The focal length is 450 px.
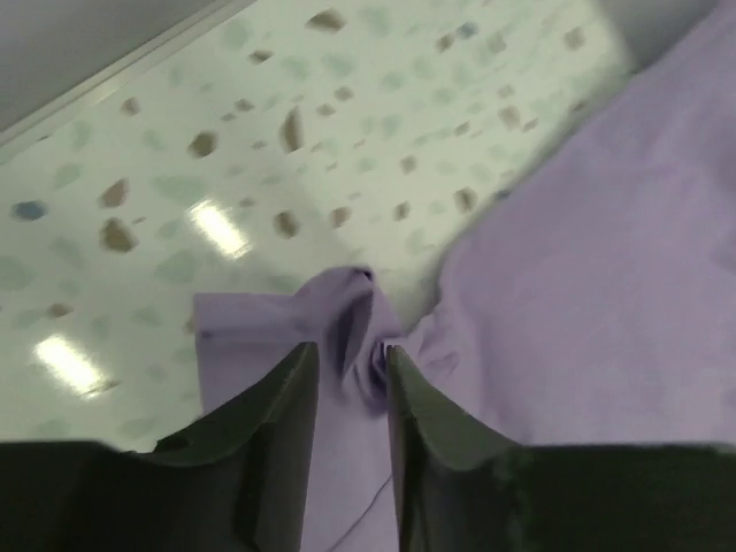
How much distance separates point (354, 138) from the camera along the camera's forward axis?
36.0 centimetres

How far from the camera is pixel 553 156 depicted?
43.6cm

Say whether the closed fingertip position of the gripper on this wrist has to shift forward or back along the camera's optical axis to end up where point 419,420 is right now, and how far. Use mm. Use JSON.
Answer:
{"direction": "back", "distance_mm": 63}

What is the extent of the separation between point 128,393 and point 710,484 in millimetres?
317

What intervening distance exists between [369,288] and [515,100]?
0.242 metres

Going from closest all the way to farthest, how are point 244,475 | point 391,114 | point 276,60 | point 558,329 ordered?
point 244,475 < point 276,60 < point 391,114 < point 558,329

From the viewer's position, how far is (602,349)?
0.435 meters

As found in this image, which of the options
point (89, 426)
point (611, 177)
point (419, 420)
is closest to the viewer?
point (419, 420)

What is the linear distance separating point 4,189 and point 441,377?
1.057 feet

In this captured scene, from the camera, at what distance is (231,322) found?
0.306 metres

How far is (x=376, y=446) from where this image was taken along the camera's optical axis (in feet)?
1.096

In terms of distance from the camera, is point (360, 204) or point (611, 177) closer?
point (360, 204)

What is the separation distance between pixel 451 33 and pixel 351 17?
0.096 meters

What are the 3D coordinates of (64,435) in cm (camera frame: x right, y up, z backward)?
(-19.0, -9.5, -27.0)

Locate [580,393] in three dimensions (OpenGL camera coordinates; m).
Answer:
(0.193, -0.107, -0.419)

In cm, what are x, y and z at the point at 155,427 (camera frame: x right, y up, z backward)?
(-14.3, -9.6, -28.9)

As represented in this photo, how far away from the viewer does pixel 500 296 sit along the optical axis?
39.5 centimetres

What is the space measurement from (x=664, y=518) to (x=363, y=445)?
1.049 feet

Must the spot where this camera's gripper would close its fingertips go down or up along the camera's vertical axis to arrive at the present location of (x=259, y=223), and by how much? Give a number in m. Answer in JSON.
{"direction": "up", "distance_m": 0.065}

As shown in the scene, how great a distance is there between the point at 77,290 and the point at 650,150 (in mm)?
531

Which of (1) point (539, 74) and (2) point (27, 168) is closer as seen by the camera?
(2) point (27, 168)

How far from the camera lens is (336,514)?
1.053 ft

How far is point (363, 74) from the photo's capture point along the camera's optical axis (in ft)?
1.209

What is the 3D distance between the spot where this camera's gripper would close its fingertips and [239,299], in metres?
0.185

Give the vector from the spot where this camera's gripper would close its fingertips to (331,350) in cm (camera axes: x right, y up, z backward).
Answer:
(-2.4, -2.7, -17.9)

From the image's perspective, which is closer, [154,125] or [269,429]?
[269,429]

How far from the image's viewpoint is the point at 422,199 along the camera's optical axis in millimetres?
378
